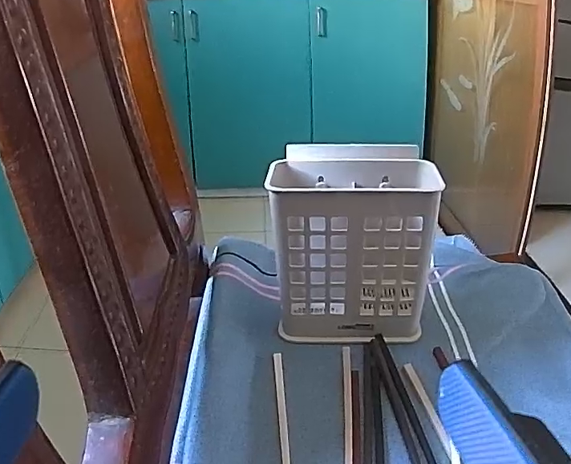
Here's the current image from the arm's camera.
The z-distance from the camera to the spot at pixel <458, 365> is 10.9 cm.
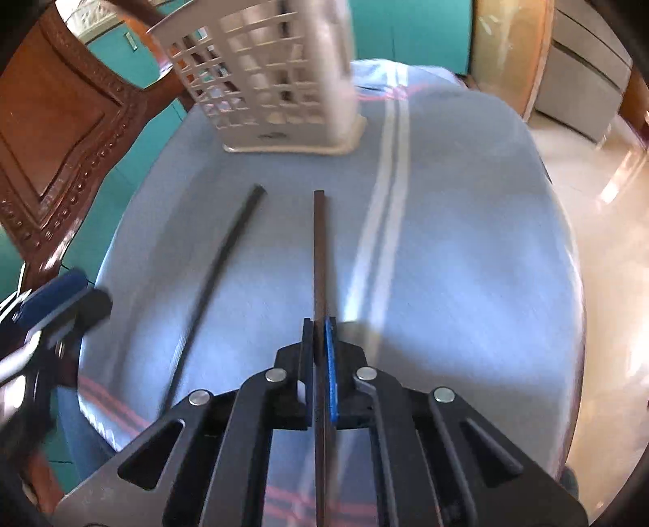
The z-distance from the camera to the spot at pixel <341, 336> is 11.9 cm.
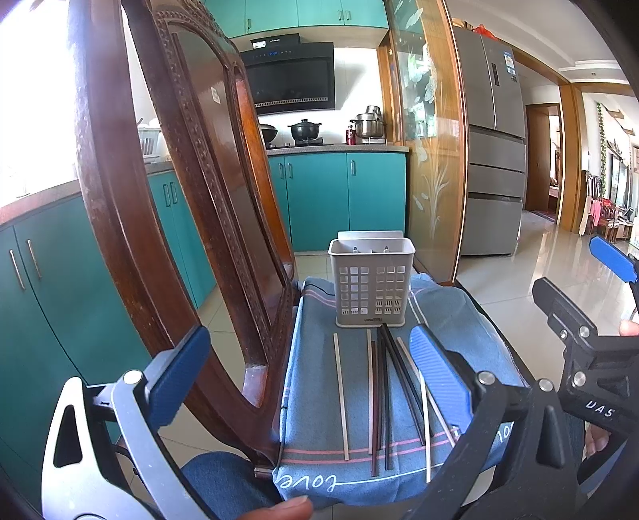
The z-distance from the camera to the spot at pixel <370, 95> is 181.2 cm.
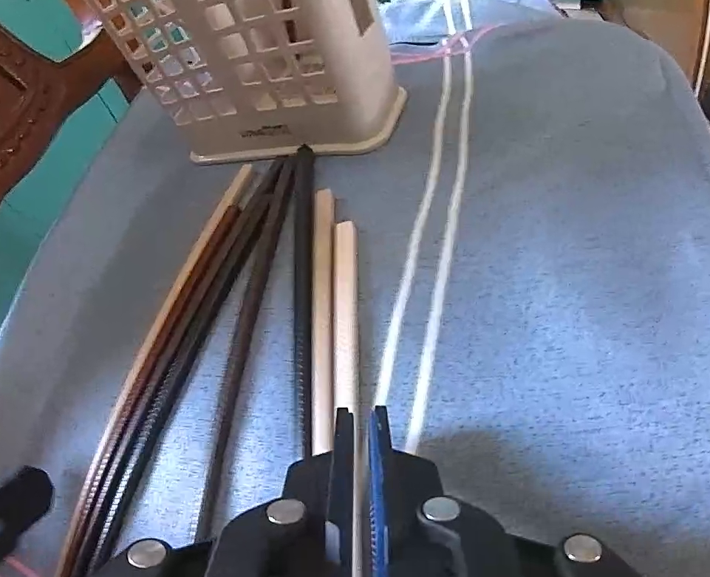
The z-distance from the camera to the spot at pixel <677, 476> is 9.8 cm.
